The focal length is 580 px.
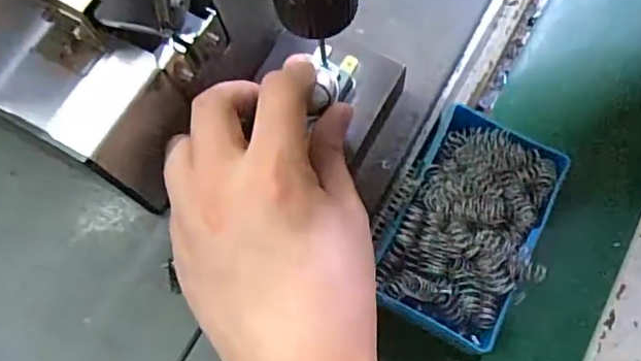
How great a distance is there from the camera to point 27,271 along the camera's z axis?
0.293 metres

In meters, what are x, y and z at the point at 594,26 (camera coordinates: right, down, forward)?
(0.175, -0.099, 0.362)

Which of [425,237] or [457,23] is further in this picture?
[457,23]

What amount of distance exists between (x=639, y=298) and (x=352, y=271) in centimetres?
18.0

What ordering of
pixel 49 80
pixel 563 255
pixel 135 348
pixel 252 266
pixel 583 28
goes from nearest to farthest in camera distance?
pixel 252 266 → pixel 49 80 → pixel 135 348 → pixel 563 255 → pixel 583 28

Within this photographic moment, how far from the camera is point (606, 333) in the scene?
0.966ft

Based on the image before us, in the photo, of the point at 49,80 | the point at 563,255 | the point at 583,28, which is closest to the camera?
the point at 49,80

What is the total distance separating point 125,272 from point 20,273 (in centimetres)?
5.2

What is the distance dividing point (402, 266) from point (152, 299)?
12.4cm

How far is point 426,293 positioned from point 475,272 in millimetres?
27

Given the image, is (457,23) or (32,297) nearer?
(32,297)

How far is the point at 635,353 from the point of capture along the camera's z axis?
29.1cm

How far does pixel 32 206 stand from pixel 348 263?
0.180m

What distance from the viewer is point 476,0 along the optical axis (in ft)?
1.072

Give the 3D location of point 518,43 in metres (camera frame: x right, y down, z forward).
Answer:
(0.128, -0.088, 0.366)

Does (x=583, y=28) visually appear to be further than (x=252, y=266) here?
Yes

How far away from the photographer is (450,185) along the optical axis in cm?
29.1

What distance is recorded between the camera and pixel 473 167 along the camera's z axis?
0.976ft

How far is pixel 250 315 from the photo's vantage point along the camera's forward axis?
0.208 metres

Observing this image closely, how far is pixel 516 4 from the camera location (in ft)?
1.169

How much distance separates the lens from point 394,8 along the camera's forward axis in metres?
0.325

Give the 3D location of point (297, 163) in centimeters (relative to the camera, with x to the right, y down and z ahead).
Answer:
(-0.9, -0.6, 21.7)

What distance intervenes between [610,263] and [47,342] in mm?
293
